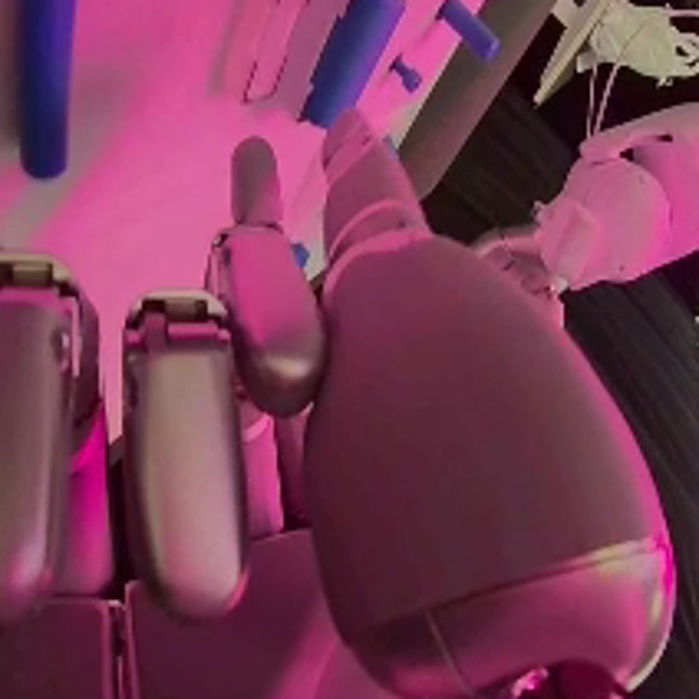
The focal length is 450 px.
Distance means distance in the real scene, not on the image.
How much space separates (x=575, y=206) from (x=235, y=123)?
0.885ft

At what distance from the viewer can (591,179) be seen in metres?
0.329

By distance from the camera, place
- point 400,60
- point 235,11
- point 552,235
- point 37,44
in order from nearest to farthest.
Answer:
point 37,44
point 235,11
point 400,60
point 552,235

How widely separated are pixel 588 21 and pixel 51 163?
5.900 feet

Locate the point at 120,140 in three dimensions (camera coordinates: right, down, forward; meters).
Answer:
(-0.079, -0.055, 0.133)

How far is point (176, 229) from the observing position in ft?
0.665

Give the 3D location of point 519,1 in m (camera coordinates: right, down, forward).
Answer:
(0.192, -0.304, 0.407)

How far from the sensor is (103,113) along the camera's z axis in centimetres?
11.8

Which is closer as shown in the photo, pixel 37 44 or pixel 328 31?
pixel 37 44

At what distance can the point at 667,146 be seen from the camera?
316 mm

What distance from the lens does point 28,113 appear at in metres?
0.085

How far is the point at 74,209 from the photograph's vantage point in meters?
0.136

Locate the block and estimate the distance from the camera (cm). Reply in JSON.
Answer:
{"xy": [354, 47], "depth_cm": 16.1}

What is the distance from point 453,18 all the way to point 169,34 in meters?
0.196

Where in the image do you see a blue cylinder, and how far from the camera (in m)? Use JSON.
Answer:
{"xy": [47, 67], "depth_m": 0.078}

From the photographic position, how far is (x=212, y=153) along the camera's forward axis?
18.4 cm

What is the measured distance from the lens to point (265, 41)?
0.463 ft

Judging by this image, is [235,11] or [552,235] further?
[552,235]
